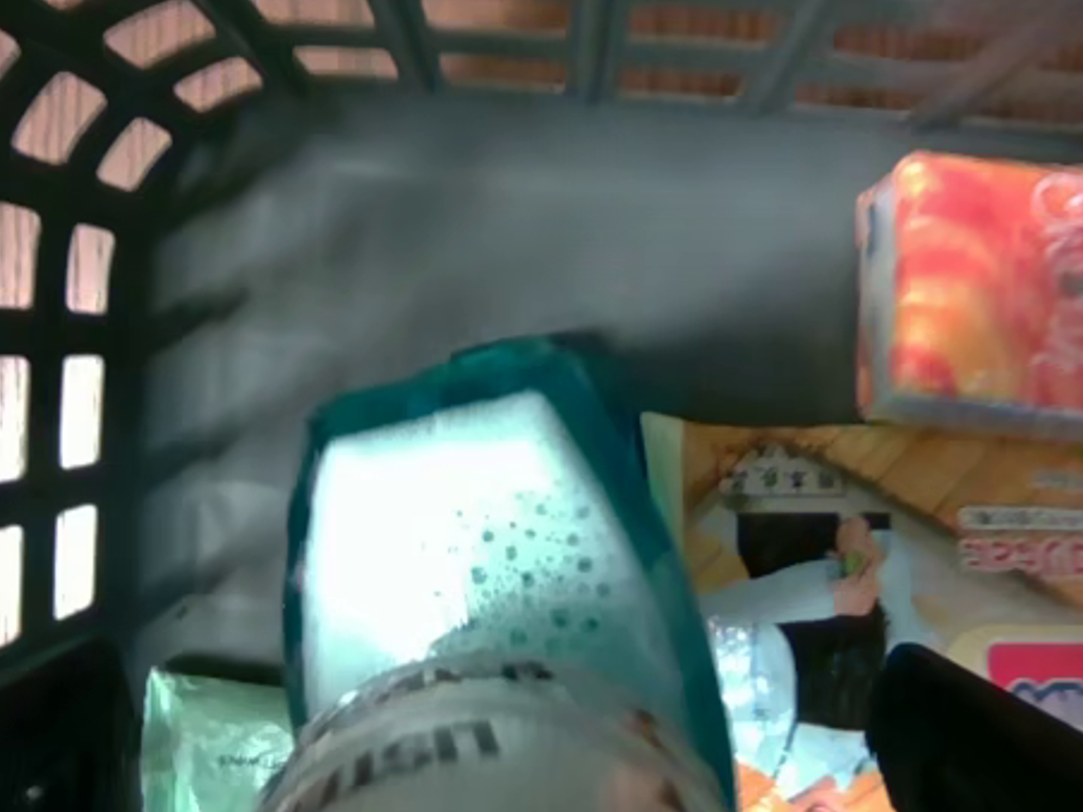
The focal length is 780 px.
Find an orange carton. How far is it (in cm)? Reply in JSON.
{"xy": [1060, 276], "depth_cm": 15.1}
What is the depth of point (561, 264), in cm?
18.9
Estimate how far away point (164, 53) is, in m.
0.15
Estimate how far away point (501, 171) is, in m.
0.19
